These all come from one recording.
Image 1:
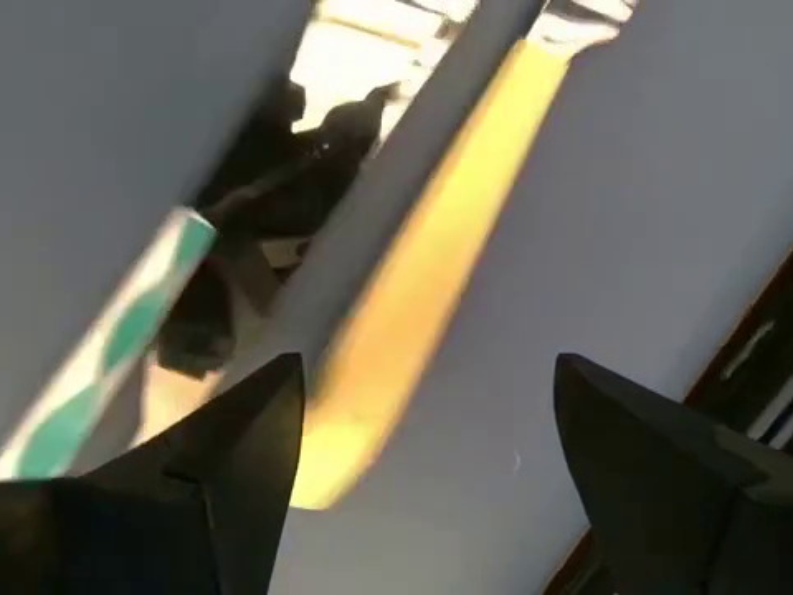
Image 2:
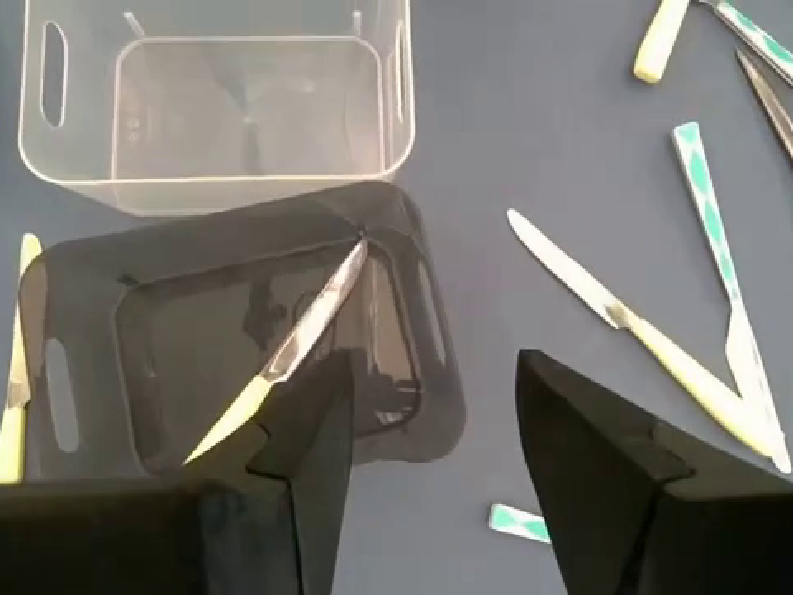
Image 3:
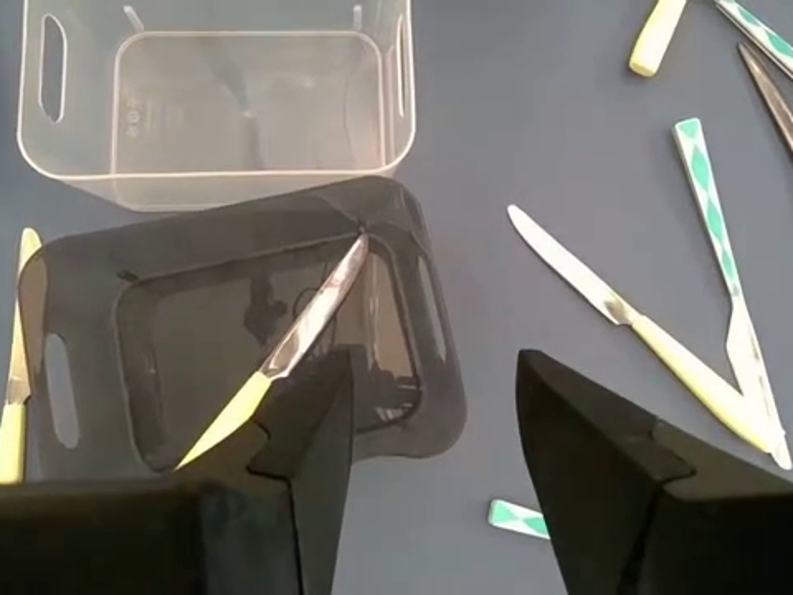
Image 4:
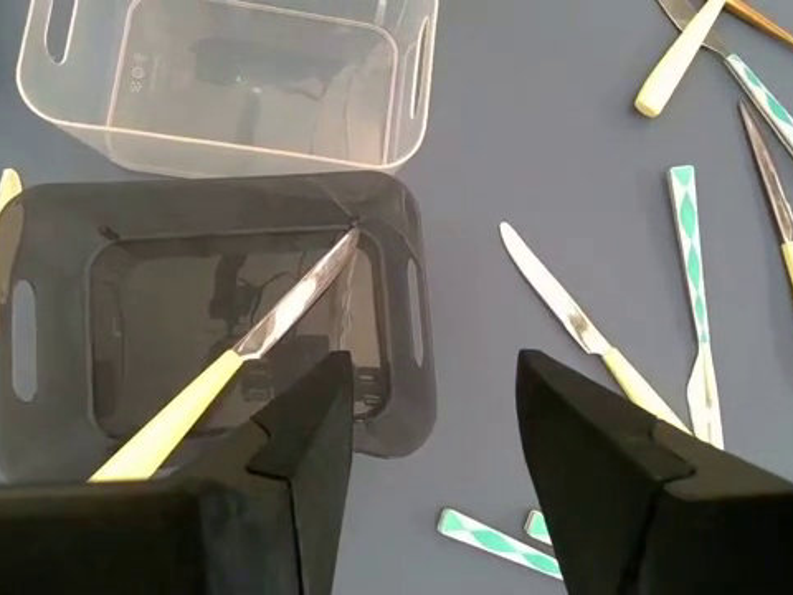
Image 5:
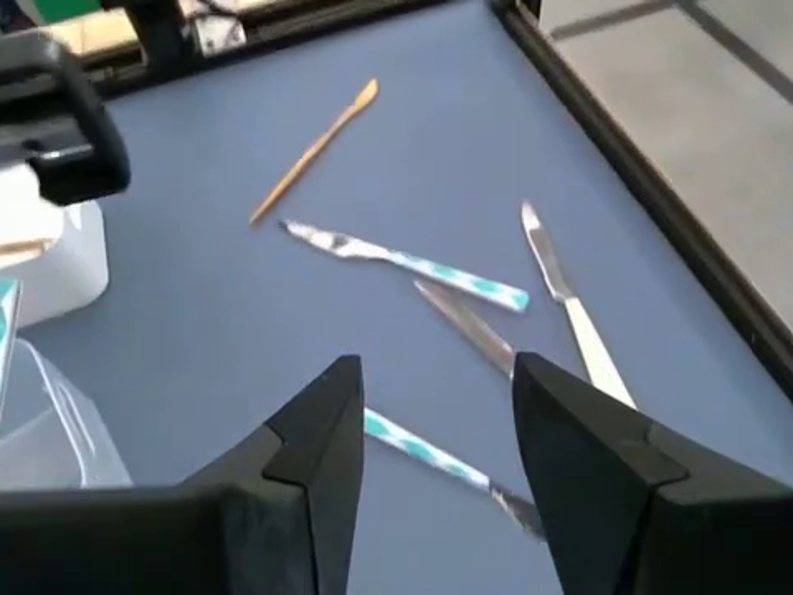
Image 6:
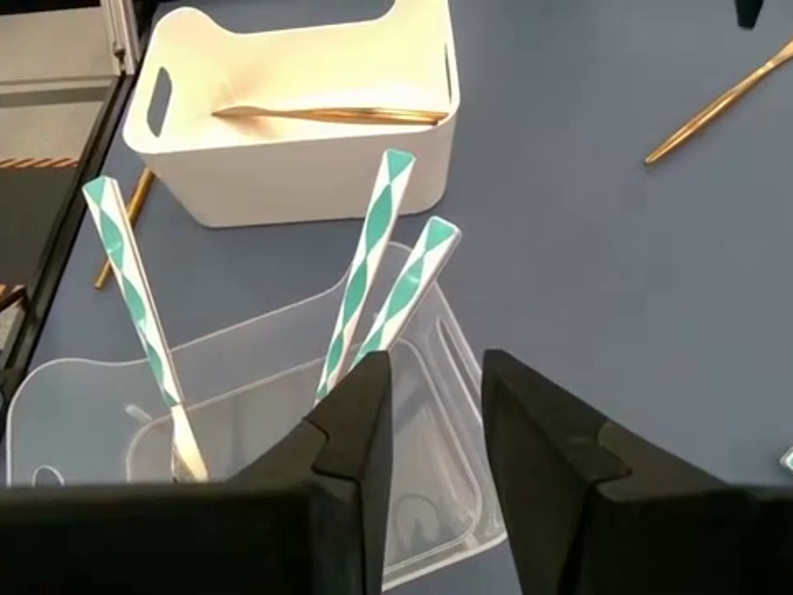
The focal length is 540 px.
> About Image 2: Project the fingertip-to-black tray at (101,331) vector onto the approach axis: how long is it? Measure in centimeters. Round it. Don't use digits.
Twenty centimetres.
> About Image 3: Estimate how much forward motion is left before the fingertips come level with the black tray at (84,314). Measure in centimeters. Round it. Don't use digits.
Twenty-one centimetres.
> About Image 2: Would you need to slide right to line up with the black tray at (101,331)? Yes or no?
No.
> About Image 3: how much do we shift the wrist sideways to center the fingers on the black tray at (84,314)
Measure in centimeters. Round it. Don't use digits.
Nineteen centimetres left.
